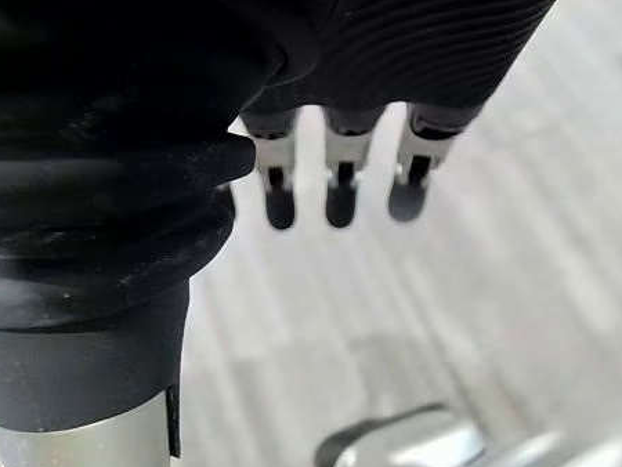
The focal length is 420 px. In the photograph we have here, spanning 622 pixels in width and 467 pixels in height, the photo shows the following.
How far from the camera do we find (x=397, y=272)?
23.71 inches

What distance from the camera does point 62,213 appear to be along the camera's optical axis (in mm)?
51

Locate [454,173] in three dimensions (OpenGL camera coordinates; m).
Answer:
(0.213, 0.088, -0.652)

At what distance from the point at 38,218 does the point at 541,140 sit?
0.73m

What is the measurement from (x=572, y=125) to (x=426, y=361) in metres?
0.42

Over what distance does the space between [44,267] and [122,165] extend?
1.8cm

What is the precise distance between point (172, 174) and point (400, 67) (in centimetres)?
5.1

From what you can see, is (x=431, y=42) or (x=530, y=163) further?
(x=530, y=163)

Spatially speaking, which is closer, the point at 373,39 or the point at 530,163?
the point at 373,39

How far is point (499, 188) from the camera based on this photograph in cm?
63.8

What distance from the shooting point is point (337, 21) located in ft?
0.23

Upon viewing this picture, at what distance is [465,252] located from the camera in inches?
23.90

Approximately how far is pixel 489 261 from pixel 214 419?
44.3 cm

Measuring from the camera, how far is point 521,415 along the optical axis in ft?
1.73

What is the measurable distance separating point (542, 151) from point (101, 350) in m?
0.71

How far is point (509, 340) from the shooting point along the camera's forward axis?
1.841 feet

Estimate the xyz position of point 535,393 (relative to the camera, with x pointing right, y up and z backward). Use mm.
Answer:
(285, -205, -535)

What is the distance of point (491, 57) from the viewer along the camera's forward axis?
83 mm

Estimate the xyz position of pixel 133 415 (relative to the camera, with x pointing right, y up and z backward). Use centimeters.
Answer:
(-3.2, -3.3, -7.0)

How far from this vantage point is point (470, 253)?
1.990ft

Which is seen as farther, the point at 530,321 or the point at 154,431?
the point at 530,321
